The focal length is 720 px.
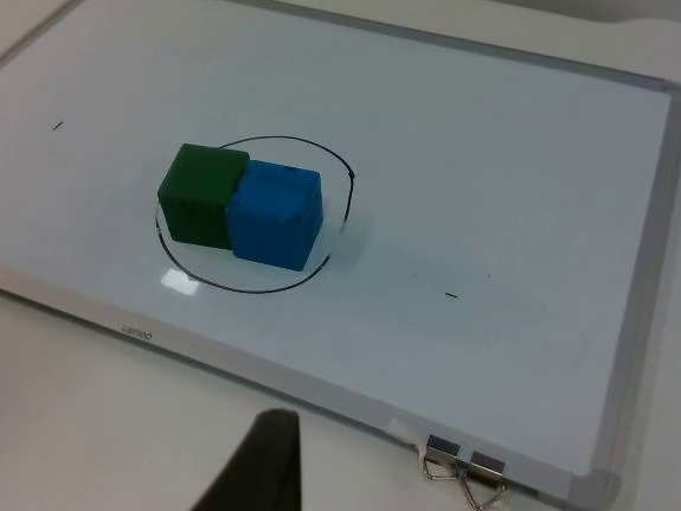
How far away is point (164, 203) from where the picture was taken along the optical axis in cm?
47.7

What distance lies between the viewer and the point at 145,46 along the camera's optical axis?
67.6cm

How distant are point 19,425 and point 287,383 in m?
0.158

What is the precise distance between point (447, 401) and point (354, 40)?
14.97 inches

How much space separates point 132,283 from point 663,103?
44.5 cm

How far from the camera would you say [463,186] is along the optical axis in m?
0.543

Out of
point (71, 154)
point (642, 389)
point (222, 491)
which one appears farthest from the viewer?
point (71, 154)

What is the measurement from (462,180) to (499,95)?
0.111m

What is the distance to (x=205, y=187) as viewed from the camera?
476mm

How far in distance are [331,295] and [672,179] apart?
0.900 ft

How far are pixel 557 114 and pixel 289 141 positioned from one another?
0.219 meters

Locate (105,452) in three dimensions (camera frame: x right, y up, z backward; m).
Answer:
(-0.134, -0.112, -0.411)

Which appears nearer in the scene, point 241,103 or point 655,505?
point 655,505

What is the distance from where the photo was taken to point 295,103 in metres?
0.613

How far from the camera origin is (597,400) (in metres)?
0.425

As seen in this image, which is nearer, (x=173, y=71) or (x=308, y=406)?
(x=308, y=406)

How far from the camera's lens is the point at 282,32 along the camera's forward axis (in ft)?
2.247

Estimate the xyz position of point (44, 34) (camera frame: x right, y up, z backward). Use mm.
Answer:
(-282, 210, -693)

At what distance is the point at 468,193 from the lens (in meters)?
0.538

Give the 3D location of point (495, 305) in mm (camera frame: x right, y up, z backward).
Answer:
(101, -32, -471)

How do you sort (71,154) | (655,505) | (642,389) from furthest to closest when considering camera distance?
(71,154)
(642,389)
(655,505)

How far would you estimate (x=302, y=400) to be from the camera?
430 millimetres
